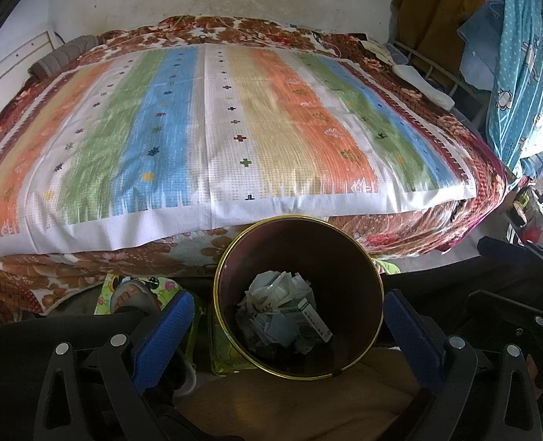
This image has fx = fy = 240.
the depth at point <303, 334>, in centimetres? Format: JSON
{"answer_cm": 44.4}
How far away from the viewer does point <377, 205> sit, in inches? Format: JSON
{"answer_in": 15.7}
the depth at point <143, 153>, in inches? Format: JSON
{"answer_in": 12.8}
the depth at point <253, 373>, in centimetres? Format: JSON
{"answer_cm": 31.8}
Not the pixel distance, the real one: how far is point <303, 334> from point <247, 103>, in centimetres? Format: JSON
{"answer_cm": 50.7}
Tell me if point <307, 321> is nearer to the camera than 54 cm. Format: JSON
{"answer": true}
